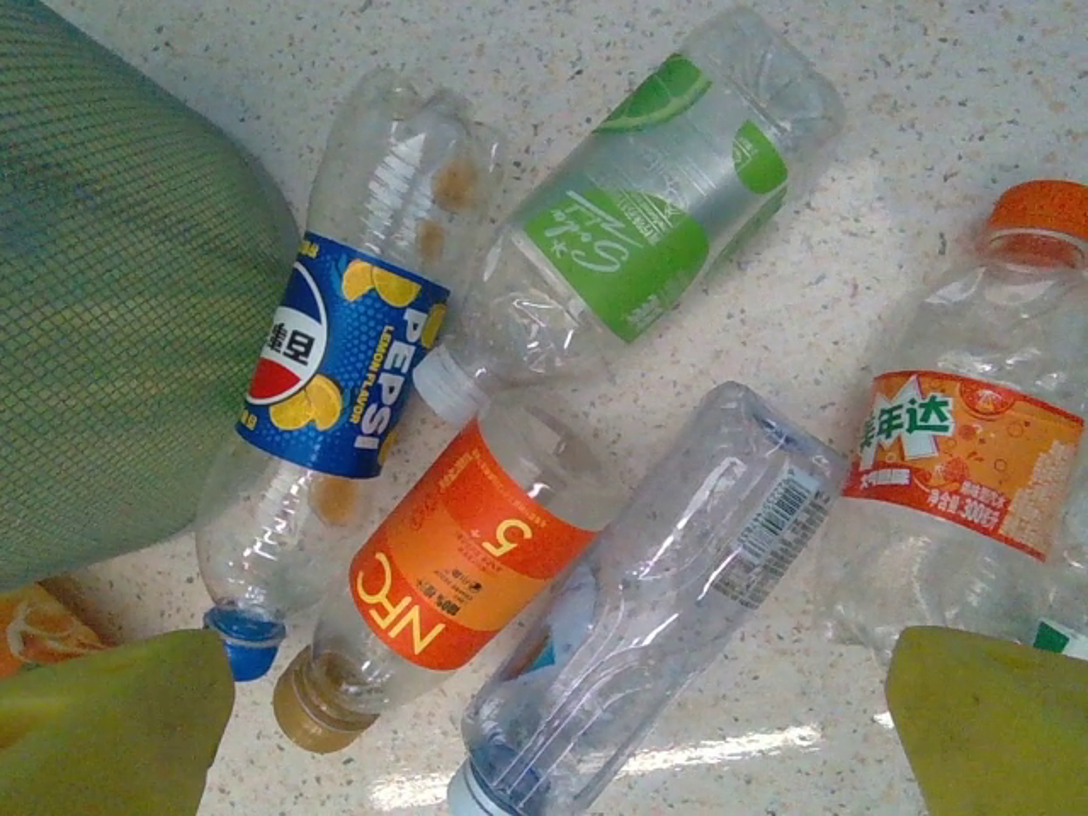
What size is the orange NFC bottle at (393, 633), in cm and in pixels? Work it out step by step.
True size ~ 15.5 cm
Edge pixels: (296, 742), (573, 434)
Size in the image = sqrt((573 - 296)**2 + (742 - 434)**2) = 414 px
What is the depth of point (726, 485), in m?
0.203
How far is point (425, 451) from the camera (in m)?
0.281
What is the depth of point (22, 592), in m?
0.291
